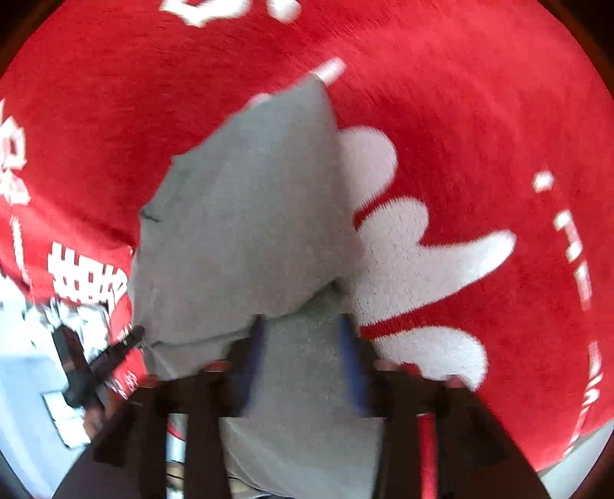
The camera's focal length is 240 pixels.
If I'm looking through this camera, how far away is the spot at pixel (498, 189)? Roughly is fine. 10 centimeters
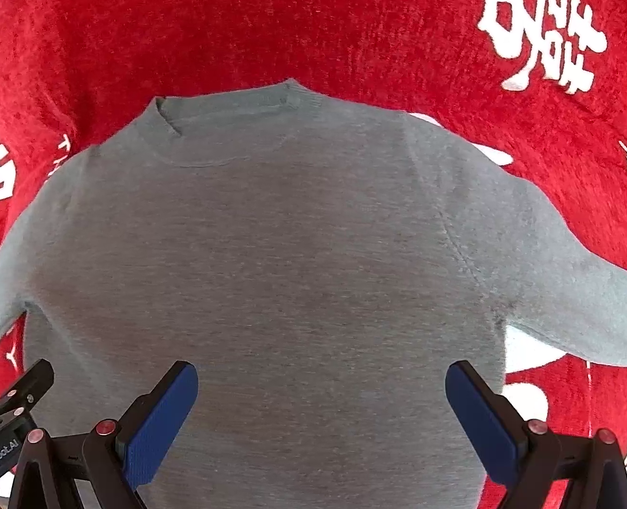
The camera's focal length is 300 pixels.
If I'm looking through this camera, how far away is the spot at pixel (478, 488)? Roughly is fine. 13 centimeters
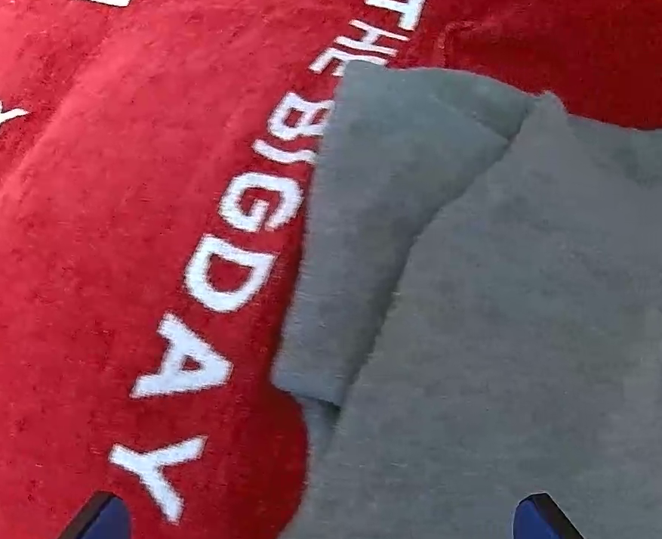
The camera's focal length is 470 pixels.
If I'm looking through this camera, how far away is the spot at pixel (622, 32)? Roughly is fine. 18 centimeters
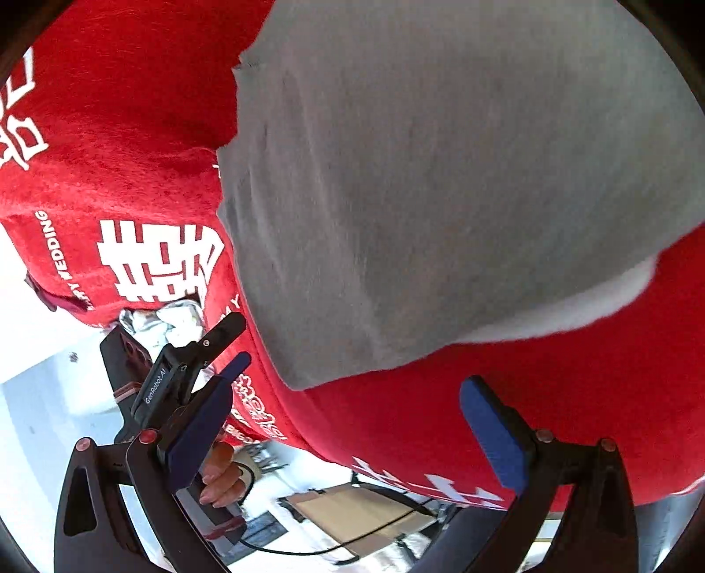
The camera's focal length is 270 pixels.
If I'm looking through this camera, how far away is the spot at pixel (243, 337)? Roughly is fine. 46 centimeters
